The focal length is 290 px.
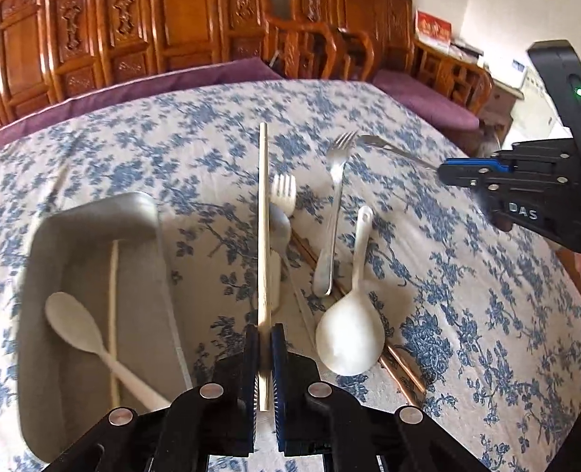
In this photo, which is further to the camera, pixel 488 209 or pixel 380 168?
pixel 380 168

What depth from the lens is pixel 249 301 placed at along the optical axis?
23.3 centimetres

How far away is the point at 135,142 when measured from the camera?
0.383 metres

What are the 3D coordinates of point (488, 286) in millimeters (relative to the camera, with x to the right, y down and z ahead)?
(229, 51, 277)

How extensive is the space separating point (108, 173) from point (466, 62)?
150.7cm

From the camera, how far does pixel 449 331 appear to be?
0.234m

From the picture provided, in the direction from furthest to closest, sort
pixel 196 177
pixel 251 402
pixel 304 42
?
1. pixel 304 42
2. pixel 196 177
3. pixel 251 402

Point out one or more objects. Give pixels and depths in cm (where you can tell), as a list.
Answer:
- pale chopstick [263, 221]
- white spoon [74, 321]: 17.5 cm

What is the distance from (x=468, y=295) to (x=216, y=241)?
267mm

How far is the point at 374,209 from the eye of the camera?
1.091 ft

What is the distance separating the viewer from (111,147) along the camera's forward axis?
1.221 feet

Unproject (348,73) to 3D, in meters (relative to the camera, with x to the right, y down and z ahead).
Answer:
(0.200, -0.541, 0.853)

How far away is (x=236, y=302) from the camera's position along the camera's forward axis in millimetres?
231

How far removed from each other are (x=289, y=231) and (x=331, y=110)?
34.6cm

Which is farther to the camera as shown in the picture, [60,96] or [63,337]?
[60,96]

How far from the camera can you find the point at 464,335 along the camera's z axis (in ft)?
0.765

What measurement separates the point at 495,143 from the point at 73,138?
1.913m

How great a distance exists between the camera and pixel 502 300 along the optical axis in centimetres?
26.6
